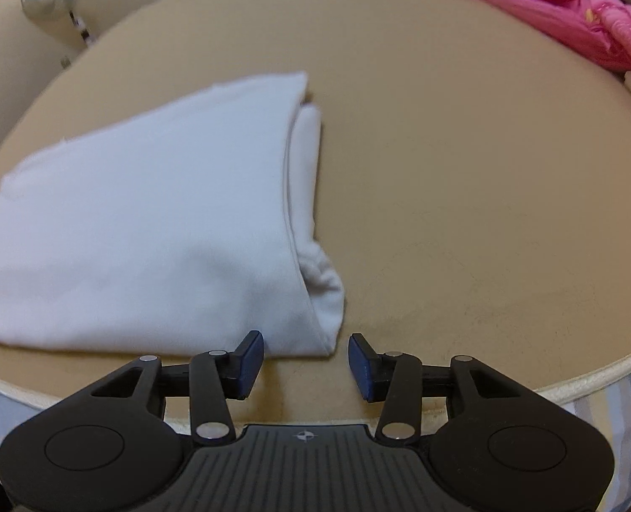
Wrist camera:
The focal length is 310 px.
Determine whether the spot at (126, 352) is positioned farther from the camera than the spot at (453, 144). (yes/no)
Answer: no
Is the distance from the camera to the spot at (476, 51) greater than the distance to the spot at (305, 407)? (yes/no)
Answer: yes
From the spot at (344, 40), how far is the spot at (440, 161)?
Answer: 10.8 inches
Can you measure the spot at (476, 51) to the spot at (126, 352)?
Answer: 21.2 inches
